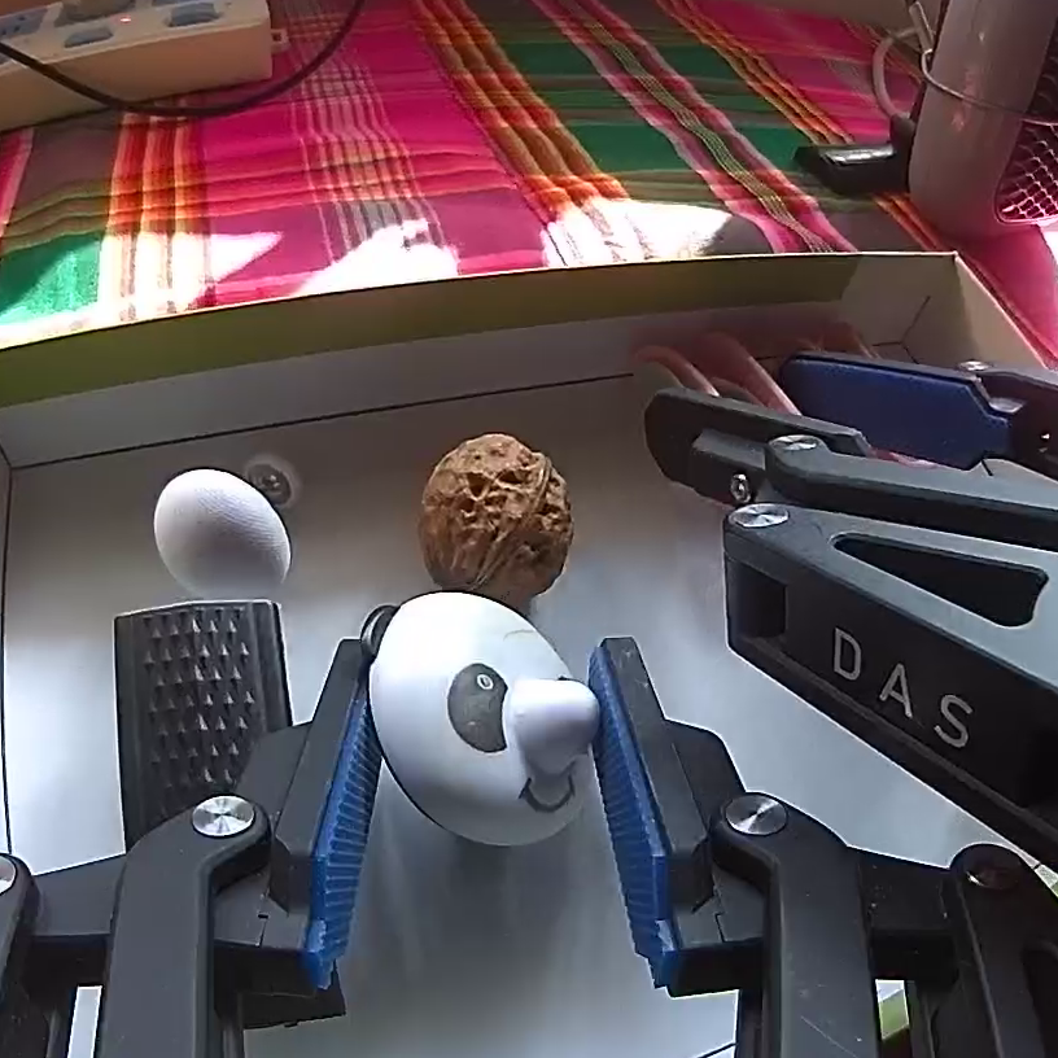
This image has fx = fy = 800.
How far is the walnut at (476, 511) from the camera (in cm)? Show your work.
Physical size ≈ 2.7 cm
Edges: (421, 496), (572, 538)
Size in the image = sqrt((572 - 421)^2 + (538 - 496)^2) = 157 px
Distance from the camera = focal length * physical size / size in the image = 800 * 2.7 / 157 = 13.8 cm
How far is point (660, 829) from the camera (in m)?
0.076
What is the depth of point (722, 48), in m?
0.348
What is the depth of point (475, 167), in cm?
24.2
